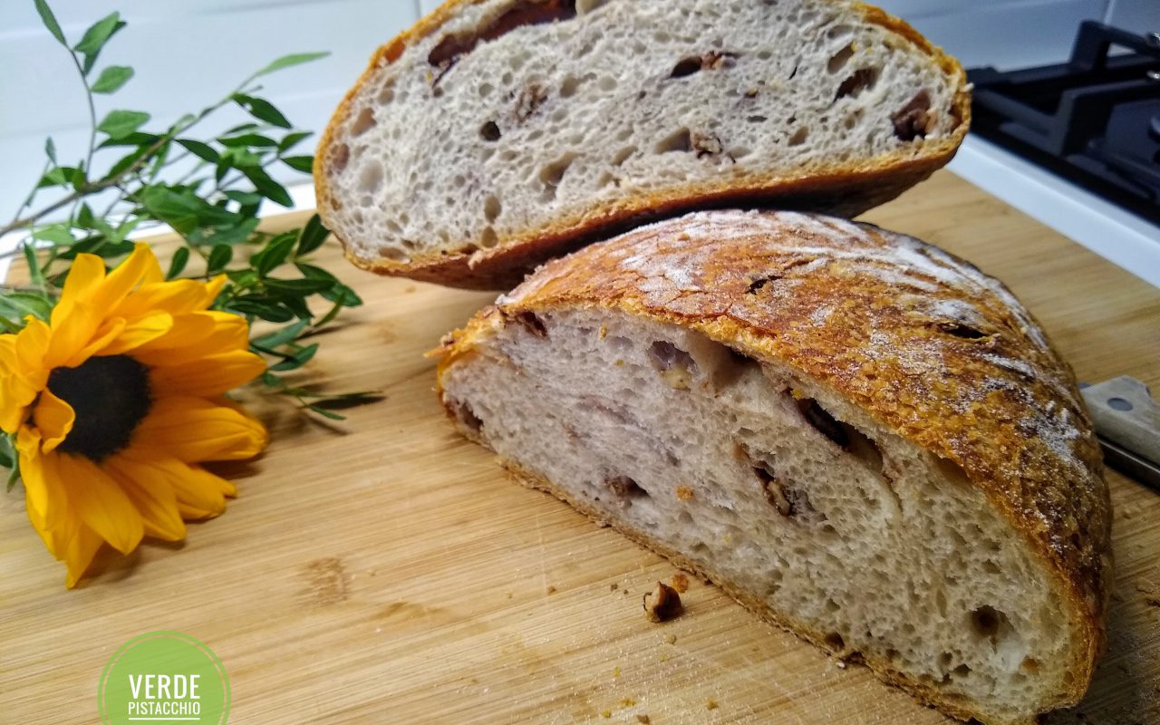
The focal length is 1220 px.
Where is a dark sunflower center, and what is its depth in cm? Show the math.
Pixel: (102, 402)
Endpoints: (83, 455), (119, 355)
Apparent size = √((119 − 83)² + (455 − 355)²) = 106 px
Real size ≈ 3.3 cm
Distance from the camera = focal length × real size ÷ apparent size = 1220 × 3.3 ÷ 106 = 38.0 cm
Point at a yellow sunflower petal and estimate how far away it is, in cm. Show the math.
Pixel: (199, 430)
Endpoints: (138, 426), (265, 436)
Apparent size = √((265 − 138)² + (436 − 426)²) = 127 px
Real size ≈ 4.2 cm
Distance from the camera = focal length × real size ÷ apparent size = 1220 × 4.2 ÷ 127 = 40.3 cm
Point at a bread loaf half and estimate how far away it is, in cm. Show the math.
Pixel: (815, 443)
Endpoints: (508, 294), (1106, 587)
Apparent size = √((1106 − 508)² + (587 − 294)²) = 666 px
Real size ≈ 19.0 cm
Distance from the camera = focal length × real size ÷ apparent size = 1220 × 19.0 ÷ 666 = 34.8 cm
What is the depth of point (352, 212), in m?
0.448
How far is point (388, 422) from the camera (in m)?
0.436
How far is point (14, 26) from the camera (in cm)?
55.5
